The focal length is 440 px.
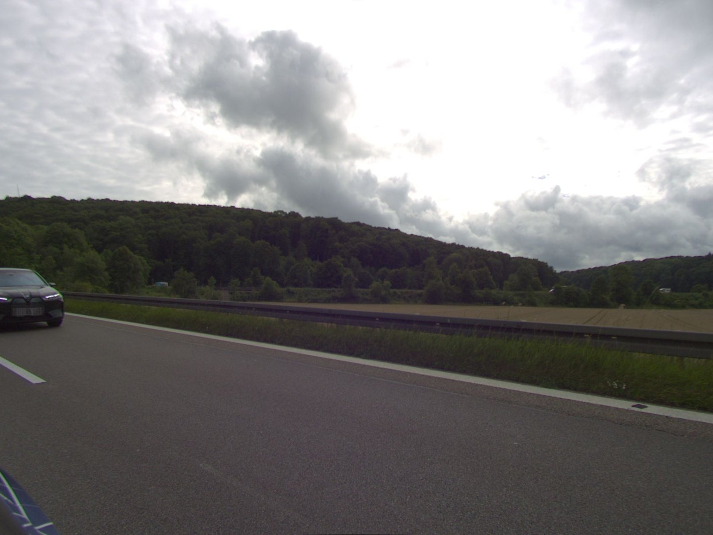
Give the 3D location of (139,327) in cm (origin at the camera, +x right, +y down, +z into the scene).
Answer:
(-623, 167, 1283)

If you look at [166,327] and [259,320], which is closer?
[259,320]

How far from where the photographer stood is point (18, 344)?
9.94 meters

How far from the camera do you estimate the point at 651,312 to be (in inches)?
217

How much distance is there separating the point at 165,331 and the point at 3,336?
387cm

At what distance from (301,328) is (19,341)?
670 centimetres

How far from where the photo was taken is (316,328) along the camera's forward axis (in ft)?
30.2

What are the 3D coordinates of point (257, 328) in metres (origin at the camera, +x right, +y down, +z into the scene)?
(-2.20, 1.31, 9.93)

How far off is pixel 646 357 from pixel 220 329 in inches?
348

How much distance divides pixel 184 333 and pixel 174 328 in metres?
1.03

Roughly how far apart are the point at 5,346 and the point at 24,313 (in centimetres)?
540

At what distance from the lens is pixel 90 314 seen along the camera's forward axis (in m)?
16.6

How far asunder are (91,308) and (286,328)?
1134 centimetres

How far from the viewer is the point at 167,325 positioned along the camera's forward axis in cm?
1271

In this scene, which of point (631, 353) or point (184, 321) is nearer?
point (631, 353)

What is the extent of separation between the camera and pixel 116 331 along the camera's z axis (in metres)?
12.0

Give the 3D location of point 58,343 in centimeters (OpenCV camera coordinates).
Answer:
(-672, 164, 1006)

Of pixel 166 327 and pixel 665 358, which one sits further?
pixel 166 327

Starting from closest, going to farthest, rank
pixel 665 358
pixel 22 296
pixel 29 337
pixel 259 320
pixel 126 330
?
pixel 665 358
pixel 259 320
pixel 29 337
pixel 126 330
pixel 22 296

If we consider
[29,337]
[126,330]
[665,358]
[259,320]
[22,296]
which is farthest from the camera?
[22,296]

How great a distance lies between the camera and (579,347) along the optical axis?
5.74m

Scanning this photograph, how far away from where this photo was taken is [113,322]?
1459 cm

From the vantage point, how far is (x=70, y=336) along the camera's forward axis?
1129 cm
